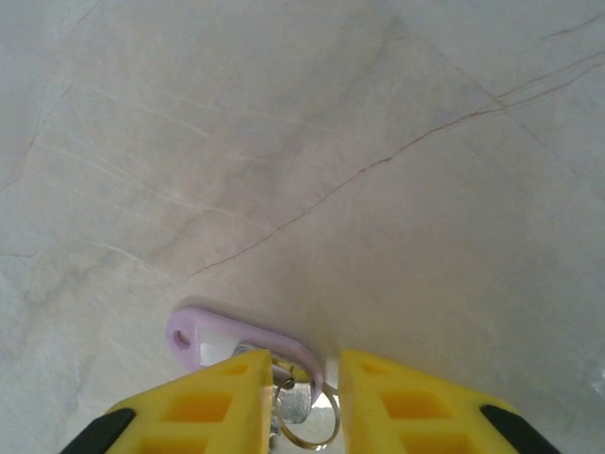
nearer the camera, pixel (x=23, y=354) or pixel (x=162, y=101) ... pixel (x=162, y=101)
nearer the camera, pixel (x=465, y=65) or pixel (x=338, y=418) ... pixel (x=465, y=65)
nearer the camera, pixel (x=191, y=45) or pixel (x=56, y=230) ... pixel (x=191, y=45)
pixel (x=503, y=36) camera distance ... 0.07 m
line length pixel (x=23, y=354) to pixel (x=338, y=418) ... 0.13 m
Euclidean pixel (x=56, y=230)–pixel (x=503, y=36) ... 0.13 m
